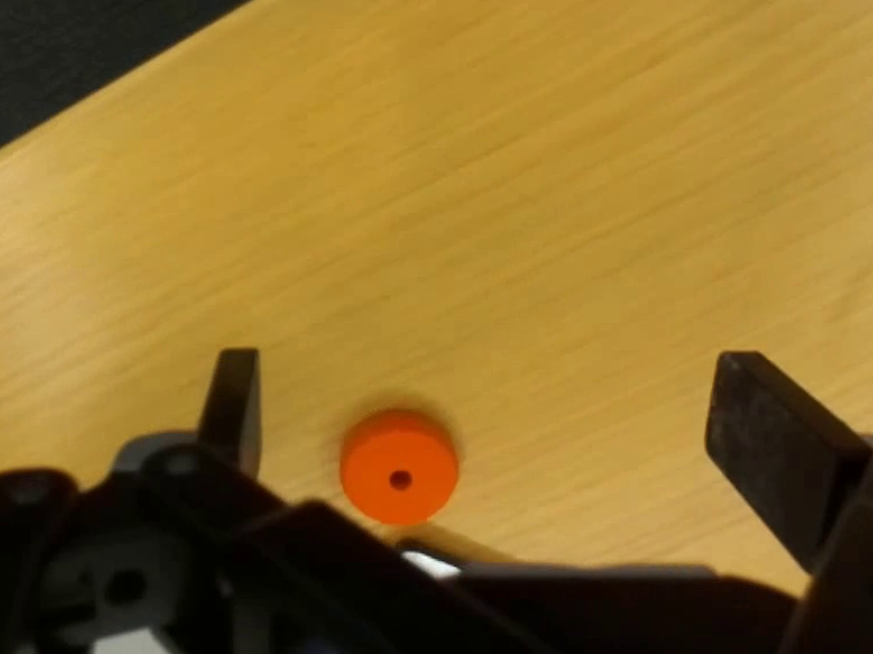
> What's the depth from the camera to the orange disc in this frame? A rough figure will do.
About 259 mm.
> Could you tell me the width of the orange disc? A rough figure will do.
About 36 mm.
